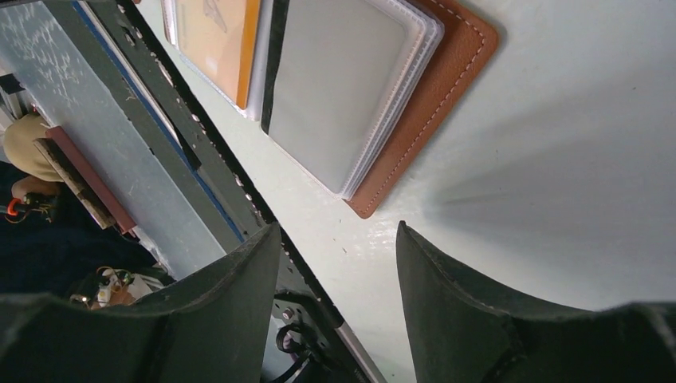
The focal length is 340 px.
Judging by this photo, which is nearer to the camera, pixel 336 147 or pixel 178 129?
pixel 336 147

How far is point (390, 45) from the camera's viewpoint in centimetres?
10.5

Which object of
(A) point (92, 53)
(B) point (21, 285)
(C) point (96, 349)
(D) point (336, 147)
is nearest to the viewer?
(C) point (96, 349)

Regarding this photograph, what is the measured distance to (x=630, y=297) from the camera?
11.4 centimetres

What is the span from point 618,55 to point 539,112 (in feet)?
0.074

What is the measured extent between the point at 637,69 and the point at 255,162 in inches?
7.55

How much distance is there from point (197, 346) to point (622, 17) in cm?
11.5

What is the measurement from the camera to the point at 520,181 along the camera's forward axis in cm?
11.6

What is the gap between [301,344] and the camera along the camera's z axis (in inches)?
13.12

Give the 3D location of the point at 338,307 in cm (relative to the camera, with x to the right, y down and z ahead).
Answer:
(-0.2, 9.1, 26.9)

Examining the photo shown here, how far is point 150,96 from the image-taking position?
27.0cm

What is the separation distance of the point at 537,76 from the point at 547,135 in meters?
0.018

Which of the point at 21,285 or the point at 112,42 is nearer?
the point at 112,42

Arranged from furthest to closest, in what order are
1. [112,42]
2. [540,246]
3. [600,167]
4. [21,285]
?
[21,285] > [112,42] > [540,246] > [600,167]

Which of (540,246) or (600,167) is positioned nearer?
(600,167)

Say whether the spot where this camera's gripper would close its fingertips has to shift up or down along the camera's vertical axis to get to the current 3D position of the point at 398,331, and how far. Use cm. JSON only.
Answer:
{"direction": "down", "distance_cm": 7.6}

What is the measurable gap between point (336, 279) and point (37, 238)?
3.197 feet

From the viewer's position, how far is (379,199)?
158 mm

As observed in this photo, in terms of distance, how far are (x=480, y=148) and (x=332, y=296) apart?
0.181m

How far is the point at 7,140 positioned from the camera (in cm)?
64.4

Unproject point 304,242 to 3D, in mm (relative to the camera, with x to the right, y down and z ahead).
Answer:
(-26, 36, 243)

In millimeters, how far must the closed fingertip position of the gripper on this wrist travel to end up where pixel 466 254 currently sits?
58

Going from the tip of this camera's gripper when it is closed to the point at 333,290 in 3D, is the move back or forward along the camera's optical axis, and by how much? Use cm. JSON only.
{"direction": "forward", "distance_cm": 10.7}

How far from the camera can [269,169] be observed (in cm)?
21.8

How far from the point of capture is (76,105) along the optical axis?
42.1 cm

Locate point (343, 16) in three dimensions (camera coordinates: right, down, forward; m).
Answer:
(0.001, -0.056, 0.110)

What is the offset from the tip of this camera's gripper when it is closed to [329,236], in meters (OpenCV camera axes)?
(-0.006, 0.011, 0.067)
